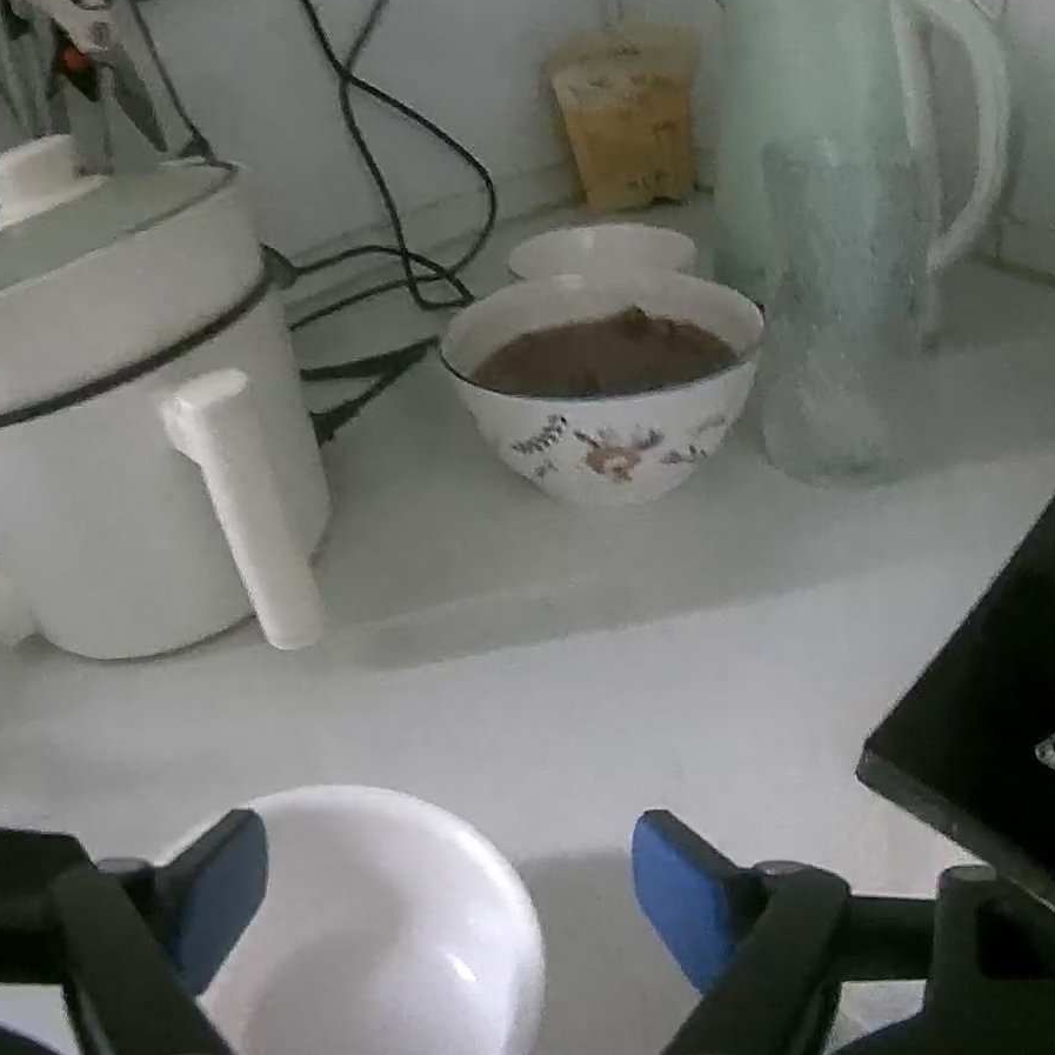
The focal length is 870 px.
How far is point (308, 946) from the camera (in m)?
0.25
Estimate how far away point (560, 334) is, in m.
0.42
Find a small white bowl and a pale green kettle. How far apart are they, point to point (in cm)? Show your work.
Small white bowl: at (615, 451), depth: about 34.4 cm
Pale green kettle: at (825, 58), depth: about 36.2 cm
Difference across the image: about 26.8 cm
Depth difference = 36.2 - 34.4 = 1.8 cm
Straight-line distance = sqrt(difference across the image^2 + depth difference^2) = sqrt(26.8^2 + 1.8^2) = 26.9 cm
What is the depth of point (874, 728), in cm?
27.4
